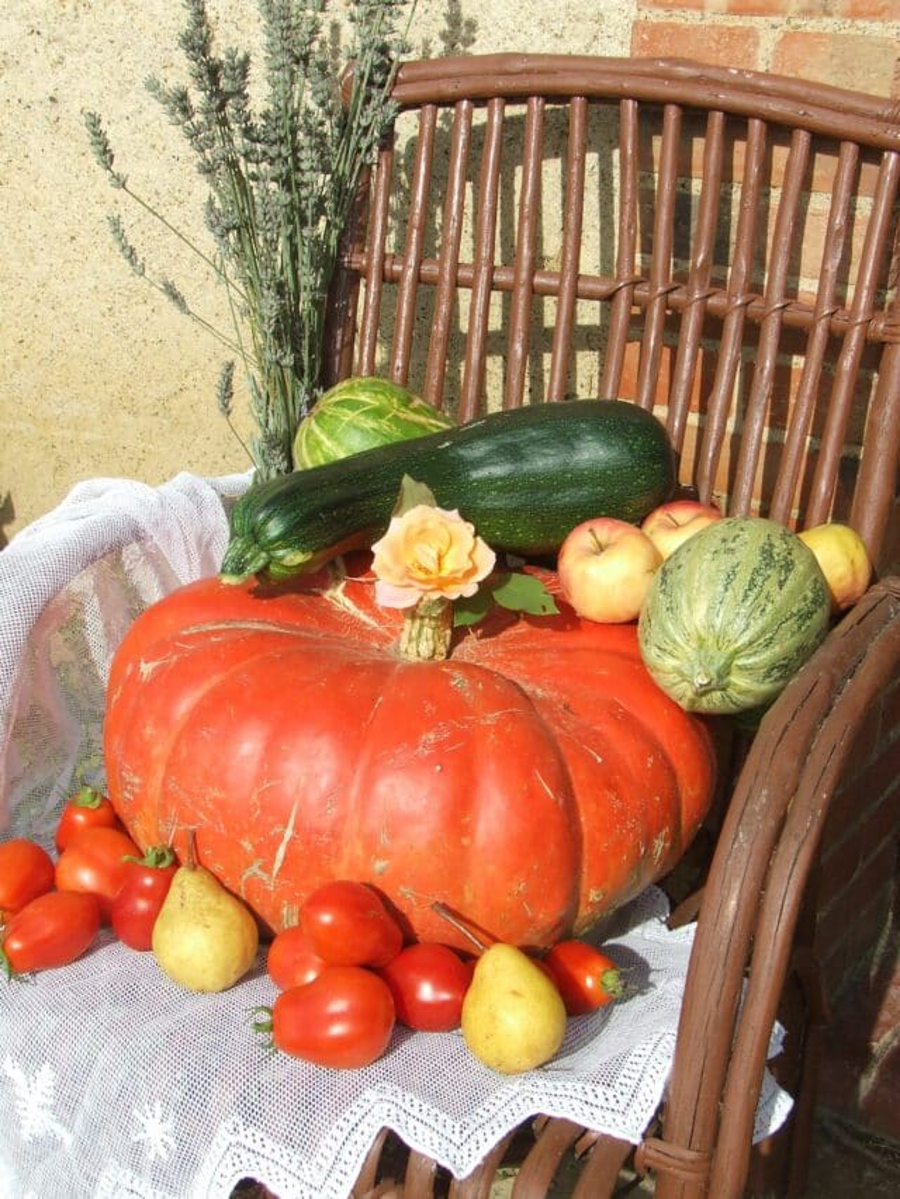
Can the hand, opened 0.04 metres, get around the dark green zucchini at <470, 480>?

No.

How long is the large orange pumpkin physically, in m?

0.380

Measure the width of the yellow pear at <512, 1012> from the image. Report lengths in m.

0.059

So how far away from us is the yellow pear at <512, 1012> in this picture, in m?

0.971

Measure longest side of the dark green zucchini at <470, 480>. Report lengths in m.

0.313

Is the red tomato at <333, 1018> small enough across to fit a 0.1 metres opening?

Yes.

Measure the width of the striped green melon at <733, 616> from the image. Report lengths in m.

0.108

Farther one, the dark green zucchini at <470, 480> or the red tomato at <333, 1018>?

dark green zucchini

